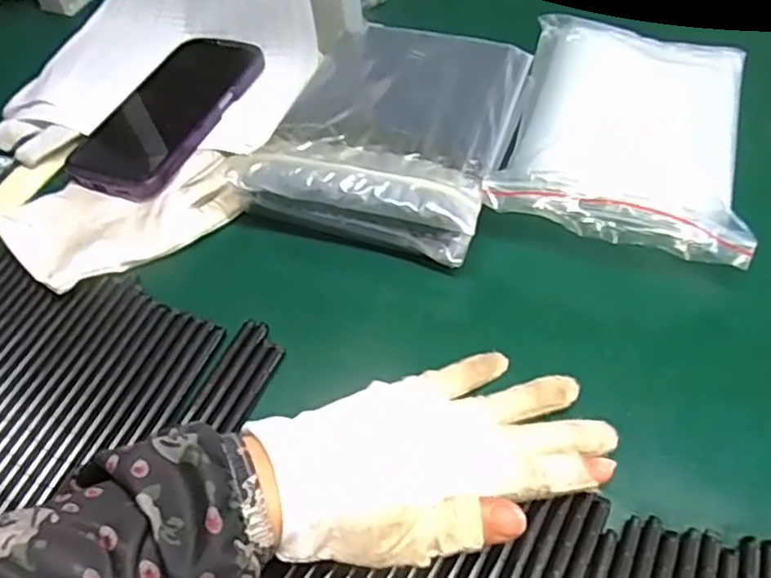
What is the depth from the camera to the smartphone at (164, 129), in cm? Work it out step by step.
Opposite edges: (99, 192), (247, 44)
True size across the line of sight ≈ 15.8 cm
Size in pixels = √((247 - 99)² + (192 - 44)²) = 209 px
Focal length ≈ 640 px
Distance from the camera = focal length × true size / size in pixels = 640 × 15.8 / 209 = 48.4 cm
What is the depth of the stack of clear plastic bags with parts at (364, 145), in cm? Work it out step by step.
Opposite edges: (233, 163), (474, 230)
True size across the line of sight ≈ 17.2 cm
Size in pixels = √((474 - 233)² + (230 - 163)²) = 250 px
Distance from the camera = focal length × true size / size in pixels = 640 × 17.2 / 250 = 44.0 cm
